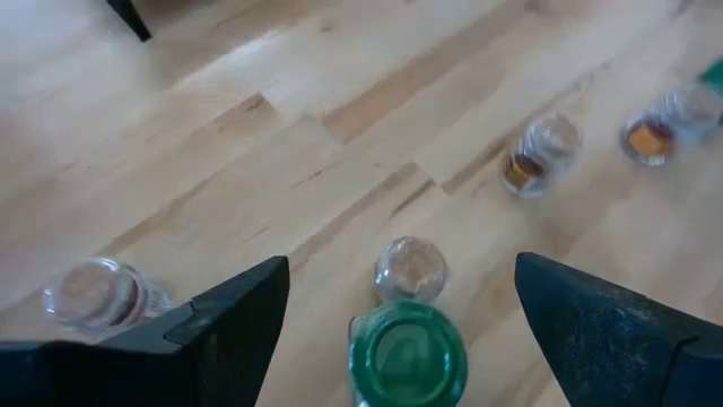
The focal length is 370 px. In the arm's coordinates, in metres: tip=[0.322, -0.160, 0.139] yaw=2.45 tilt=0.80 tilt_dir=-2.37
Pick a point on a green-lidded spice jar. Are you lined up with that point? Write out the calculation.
Green-lidded spice jar: pixel (406, 351)
Spot straight below the gripper: (377, 299)
Gap right in the image: about 0.010 m
Gap up in the image: about -0.019 m
Image right, in the arm's axes = (cos(yaw), sin(yaw)) = (cos(2.45), sin(2.45)) = (-0.770, 0.638)
Image up, in the arm's axes = (-sin(yaw), cos(yaw)) = (-0.638, -0.770)
Move = gap right * image right + gap up * image up = 0.010 * (-0.770, 0.638) + (-0.019) * (-0.638, -0.770) = (0.004, 0.021) m
Goal = tip + move = (0.322, -0.160) + (0.004, 0.021) = (0.326, -0.139) m
Length of the move = sqrt(0.004^2 + 0.021^2) = 0.021 m
Lined up (within 0.02 m)? 0.021 >= 0.02, so no
